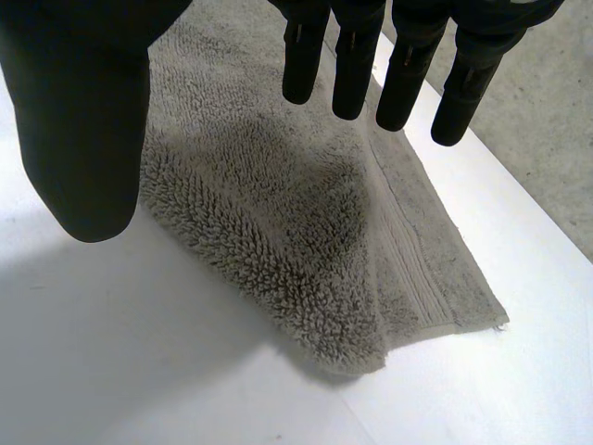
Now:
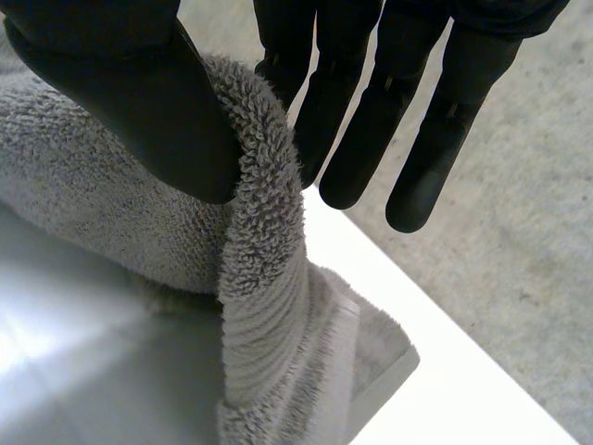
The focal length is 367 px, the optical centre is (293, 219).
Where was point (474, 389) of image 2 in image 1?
[516, 217]
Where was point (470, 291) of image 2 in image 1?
[532, 137]
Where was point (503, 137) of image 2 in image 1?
out of view
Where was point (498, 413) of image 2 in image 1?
[538, 242]
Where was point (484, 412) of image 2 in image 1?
[521, 233]
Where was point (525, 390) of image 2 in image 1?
[574, 243]
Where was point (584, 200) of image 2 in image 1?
out of view
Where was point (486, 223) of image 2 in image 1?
[569, 53]
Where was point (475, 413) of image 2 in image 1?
[512, 230]
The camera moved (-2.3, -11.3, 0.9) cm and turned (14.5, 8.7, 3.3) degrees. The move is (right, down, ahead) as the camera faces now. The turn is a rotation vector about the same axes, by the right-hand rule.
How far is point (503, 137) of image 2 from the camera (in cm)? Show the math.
Match in image 1: out of view, so can't triangulate
Depth ≈ 54.4 cm
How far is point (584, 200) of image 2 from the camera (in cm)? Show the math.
Match in image 1: out of view, so can't triangulate
Depth ≈ 51.1 cm
